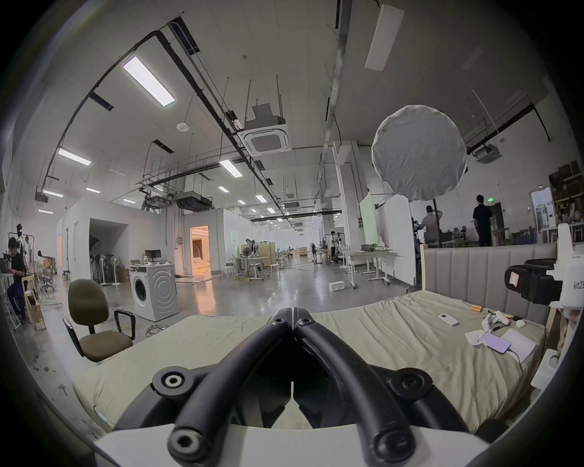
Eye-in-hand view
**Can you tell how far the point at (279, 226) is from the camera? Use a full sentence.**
Relative to the camera, the point at (279, 226) sits at a depth of 8059 millimetres.

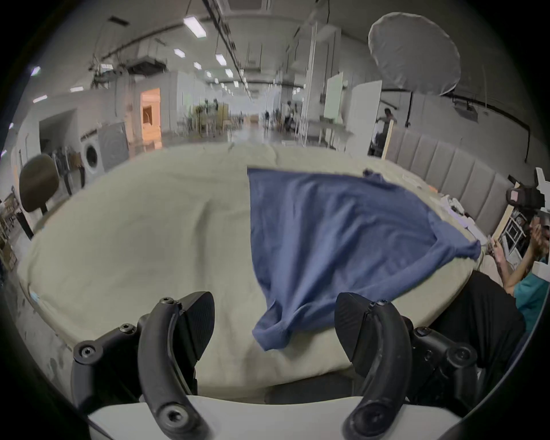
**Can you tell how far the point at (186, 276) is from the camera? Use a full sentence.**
Relative to the camera, the point at (186, 276) sits at a depth of 169 millimetres.

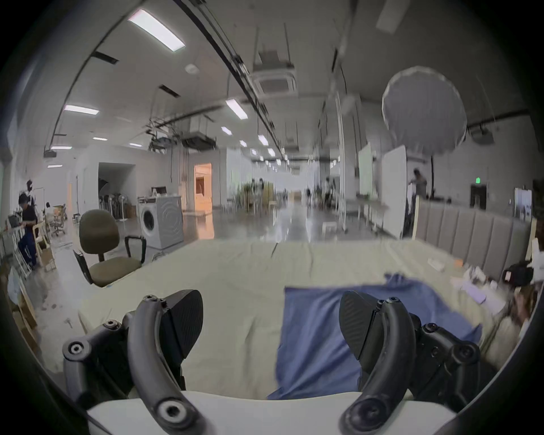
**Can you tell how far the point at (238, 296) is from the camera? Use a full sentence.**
Relative to the camera, the point at (238, 296) sits at a depth of 559 millimetres.

